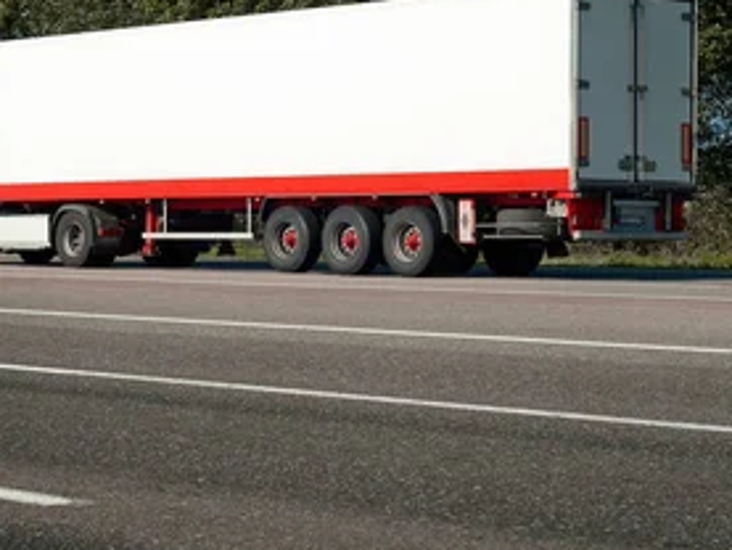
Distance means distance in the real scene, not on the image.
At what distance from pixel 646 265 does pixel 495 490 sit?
21.9 metres

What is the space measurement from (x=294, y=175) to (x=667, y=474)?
17940 mm

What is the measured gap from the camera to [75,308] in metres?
17.4

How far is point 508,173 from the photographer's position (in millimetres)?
23049

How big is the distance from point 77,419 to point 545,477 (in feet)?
9.62

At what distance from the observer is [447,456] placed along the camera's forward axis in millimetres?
8145

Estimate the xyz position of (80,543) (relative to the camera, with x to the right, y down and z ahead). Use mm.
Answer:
(-962, 905, 6224)

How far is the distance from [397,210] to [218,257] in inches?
404

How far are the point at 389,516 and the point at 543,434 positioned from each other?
2217 mm

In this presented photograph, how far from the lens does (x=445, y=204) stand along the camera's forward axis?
77.9 ft

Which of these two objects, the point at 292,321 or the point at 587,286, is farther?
the point at 587,286

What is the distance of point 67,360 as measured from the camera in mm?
12483

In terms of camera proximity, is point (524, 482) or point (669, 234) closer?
point (524, 482)

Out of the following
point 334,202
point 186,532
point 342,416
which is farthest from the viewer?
point 334,202

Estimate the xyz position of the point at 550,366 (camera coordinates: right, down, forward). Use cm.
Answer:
(116, 57, 1176)

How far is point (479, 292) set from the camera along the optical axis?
19197 millimetres

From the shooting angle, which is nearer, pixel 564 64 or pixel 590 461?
pixel 590 461

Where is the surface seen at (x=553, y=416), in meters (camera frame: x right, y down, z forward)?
(0.94, 0.71, 9.42)

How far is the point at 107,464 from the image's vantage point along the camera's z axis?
7.99m

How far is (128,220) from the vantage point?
1130 inches

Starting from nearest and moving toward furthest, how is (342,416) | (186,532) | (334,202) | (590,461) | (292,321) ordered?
(186,532), (590,461), (342,416), (292,321), (334,202)

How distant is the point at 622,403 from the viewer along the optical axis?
9945mm

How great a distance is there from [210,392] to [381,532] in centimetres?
428
